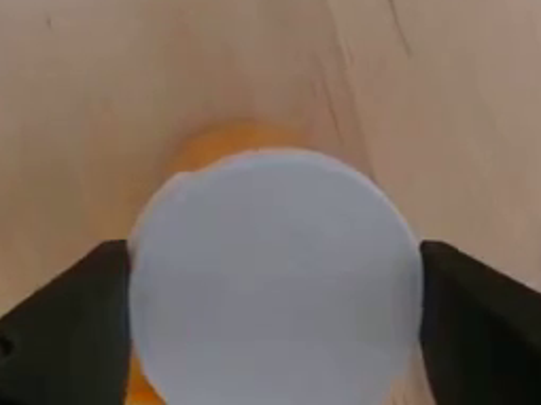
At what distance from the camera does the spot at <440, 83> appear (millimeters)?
168 millimeters
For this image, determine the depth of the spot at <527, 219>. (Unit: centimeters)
18.0 centimeters
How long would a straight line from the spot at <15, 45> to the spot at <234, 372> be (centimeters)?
9.3 centimeters
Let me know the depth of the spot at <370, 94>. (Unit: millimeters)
166 millimeters
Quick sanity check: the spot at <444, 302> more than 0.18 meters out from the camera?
No
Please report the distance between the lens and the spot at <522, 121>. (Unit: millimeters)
173 millimeters
